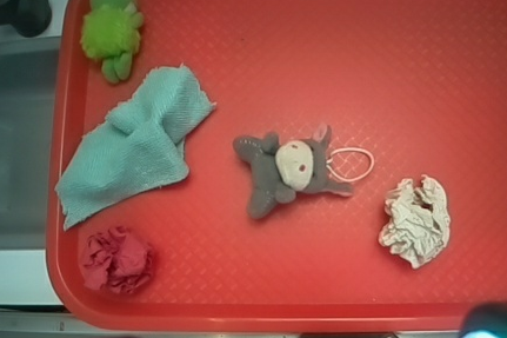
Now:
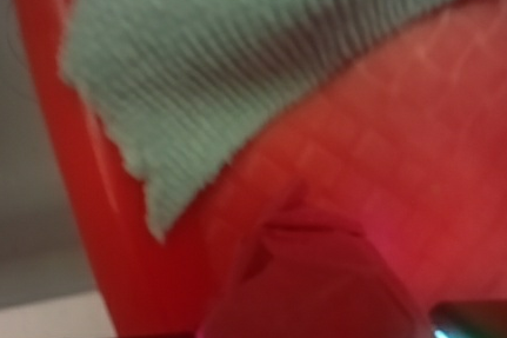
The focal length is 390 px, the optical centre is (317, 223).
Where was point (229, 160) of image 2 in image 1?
[89, 216]
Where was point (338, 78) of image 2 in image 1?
[120, 202]
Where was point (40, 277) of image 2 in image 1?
[28, 239]
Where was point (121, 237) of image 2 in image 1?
[56, 227]
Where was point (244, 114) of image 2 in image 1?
[94, 206]
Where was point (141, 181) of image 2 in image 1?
[65, 215]
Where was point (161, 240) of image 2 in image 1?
[65, 230]
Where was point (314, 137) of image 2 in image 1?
[112, 215]
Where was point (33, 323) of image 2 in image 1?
[19, 253]
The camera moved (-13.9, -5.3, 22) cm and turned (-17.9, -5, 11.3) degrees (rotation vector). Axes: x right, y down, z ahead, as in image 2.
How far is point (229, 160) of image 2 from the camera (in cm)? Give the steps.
Match in image 1: (89, 216)
Lens distortion: too large to triangulate
Depth by eye: about 7.7 cm
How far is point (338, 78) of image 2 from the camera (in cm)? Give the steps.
Match in image 1: (120, 202)
Lens distortion: small
Without the rotation = (120, 202) rotated by (17.9, 5, -11.3) degrees = (140, 115)
Shift in x = 140 - 338 = -198 px
Pixels from centre = 140 - 317 = -177 px
Depth = (focal length * move right - pixels from centre * move ahead) / shift = (390 * (-13.9) - (-177) * 22) / (-198) = (-5421 - (-3894)) / (-198) = -1527 / (-198) = 7.7 cm
